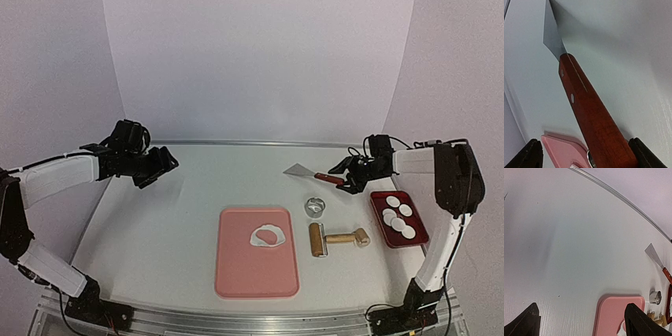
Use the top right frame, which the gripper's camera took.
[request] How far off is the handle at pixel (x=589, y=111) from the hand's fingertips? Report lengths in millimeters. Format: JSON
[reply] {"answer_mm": 24}
